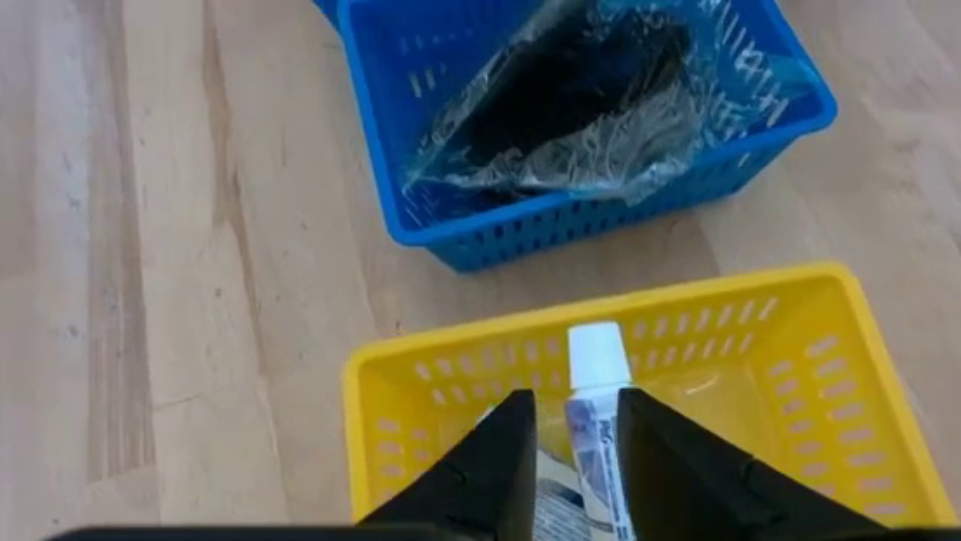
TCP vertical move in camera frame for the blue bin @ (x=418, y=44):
up
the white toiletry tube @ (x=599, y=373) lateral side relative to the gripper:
right
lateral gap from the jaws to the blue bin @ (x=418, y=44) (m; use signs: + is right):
-0.053
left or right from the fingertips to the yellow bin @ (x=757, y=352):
right
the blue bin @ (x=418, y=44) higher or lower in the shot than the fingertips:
higher
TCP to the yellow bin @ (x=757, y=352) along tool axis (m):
0.089
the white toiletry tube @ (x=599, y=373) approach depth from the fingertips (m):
0.041
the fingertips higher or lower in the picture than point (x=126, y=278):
lower
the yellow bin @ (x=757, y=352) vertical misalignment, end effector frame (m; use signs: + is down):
0.028
